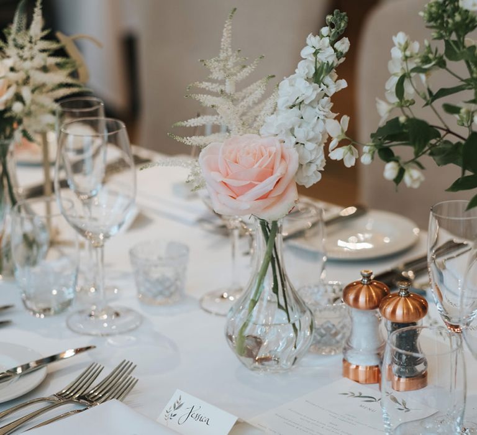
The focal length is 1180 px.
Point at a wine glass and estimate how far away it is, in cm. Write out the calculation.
Location: (101, 207)
Opposite edges: (92, 117), (105, 334)
Span in pixels = sqrt((105 - 92)**2 + (334 - 117)**2) = 217 px
True span ~ 21.8 cm
Distance from the camera = focal length * true span / span in pixels = 1180 * 21.8 / 217 = 118.5 cm
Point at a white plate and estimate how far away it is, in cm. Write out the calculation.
Location: (367, 236)
Opposite edges: (297, 246), (418, 230)
Span in pixels = sqrt((418 - 297)**2 + (246 - 230)**2) = 122 px
True span ~ 14.5 cm
Distance from the camera = focal length * true span / span in pixels = 1180 * 14.5 / 122 = 140.2 cm
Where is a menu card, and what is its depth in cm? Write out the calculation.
Location: (330, 412)
Opposite edges: (248, 421), (435, 410)
Span in pixels = sqrt((435 - 248)**2 + (421 - 410)**2) = 187 px
True span ~ 15.8 cm
Distance from the camera = focal length * true span / span in pixels = 1180 * 15.8 / 187 = 99.7 cm
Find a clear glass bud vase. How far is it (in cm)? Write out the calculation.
Location: (269, 309)
Opposite edges: (266, 221), (270, 370)
Span in pixels = sqrt((270 - 266)**2 + (370 - 221)**2) = 149 px
True span ~ 13.4 cm
Distance from the camera = focal length * true span / span in pixels = 1180 * 13.4 / 149 = 106.1 cm
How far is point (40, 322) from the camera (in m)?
1.184
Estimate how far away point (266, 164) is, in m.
0.957
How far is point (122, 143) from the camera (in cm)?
116.0
